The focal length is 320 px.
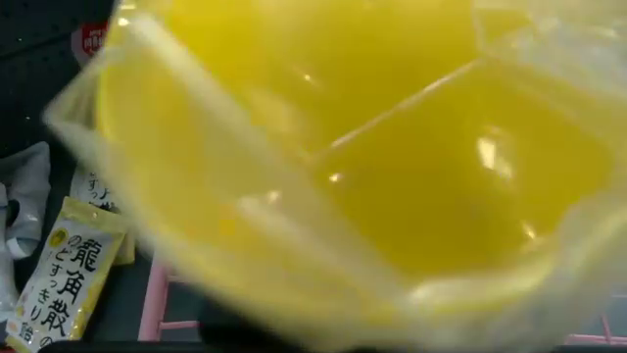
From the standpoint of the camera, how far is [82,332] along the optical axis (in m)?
0.38

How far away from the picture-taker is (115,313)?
0.39 metres

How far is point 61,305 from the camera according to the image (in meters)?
0.39

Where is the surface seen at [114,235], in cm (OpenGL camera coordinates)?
(-24.7, -7.2, -40.1)

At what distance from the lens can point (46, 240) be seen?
0.43m

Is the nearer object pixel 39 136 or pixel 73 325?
pixel 73 325

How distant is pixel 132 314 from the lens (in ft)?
1.24

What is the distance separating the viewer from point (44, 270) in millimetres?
418

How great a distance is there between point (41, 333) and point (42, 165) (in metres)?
0.25

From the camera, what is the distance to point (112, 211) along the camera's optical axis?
418 millimetres

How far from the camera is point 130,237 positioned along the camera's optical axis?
0.41 metres

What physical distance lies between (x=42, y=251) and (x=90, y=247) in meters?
0.09

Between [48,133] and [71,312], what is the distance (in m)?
0.29

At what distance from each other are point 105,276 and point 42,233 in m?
0.17

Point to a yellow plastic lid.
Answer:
[392,167]

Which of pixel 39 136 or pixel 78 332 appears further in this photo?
pixel 39 136

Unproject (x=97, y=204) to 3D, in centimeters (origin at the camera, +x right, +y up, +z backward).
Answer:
(-28.8, -3.6, -43.2)
